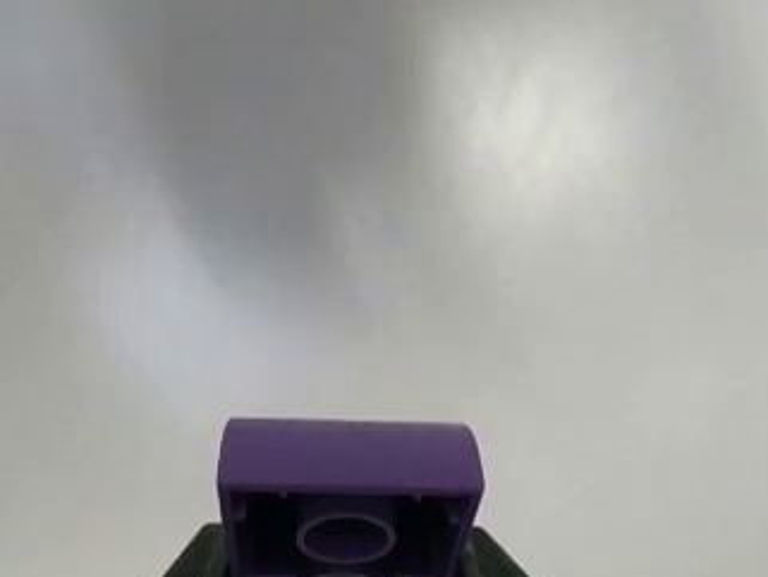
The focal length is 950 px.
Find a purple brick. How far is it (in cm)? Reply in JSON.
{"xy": [348, 515], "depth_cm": 11.9}
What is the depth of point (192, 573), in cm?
12.0
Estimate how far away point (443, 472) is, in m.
0.114
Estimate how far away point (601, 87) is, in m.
0.208
